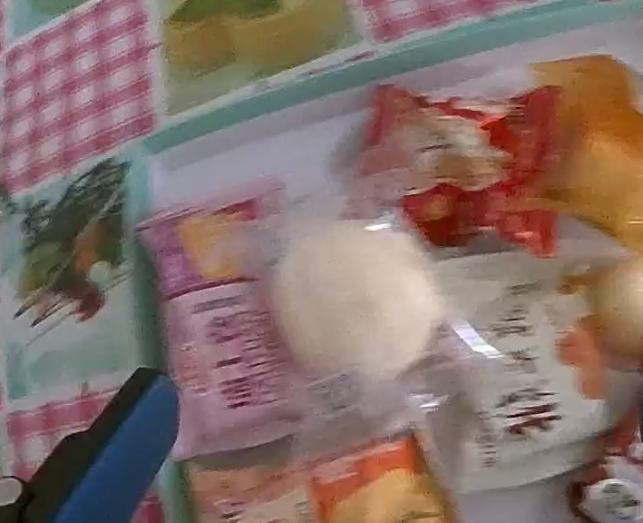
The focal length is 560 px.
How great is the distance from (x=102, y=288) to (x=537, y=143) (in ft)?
0.696

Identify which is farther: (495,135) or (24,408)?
(24,408)

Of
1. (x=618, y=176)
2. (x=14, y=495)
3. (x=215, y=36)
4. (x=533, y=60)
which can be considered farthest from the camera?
(x=215, y=36)

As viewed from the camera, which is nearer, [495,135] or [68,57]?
[495,135]

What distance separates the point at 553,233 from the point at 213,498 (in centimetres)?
15.5

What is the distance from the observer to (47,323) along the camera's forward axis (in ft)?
0.879

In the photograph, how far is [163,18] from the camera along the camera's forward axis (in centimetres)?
31.0

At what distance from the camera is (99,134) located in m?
0.296

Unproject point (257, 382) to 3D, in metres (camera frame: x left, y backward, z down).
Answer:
(0.024, -0.197, 0.043)

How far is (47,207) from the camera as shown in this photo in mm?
290

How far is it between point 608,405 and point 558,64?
0.459ft

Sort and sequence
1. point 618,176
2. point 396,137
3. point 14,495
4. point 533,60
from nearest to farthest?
point 14,495
point 618,176
point 396,137
point 533,60

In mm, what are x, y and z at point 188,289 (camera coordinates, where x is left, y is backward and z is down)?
(50, -206, 11)

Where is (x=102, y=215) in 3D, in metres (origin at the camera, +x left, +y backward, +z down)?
(0.116, -0.278, -0.022)

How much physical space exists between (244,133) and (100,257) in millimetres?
98

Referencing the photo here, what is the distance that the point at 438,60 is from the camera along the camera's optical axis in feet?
0.764

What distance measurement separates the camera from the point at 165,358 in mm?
214

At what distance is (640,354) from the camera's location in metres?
0.180

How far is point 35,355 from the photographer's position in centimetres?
26.4

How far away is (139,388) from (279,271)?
4.04 inches

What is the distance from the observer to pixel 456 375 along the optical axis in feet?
0.598

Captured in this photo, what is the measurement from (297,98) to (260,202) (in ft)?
0.178

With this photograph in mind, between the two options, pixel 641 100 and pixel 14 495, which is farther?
pixel 641 100
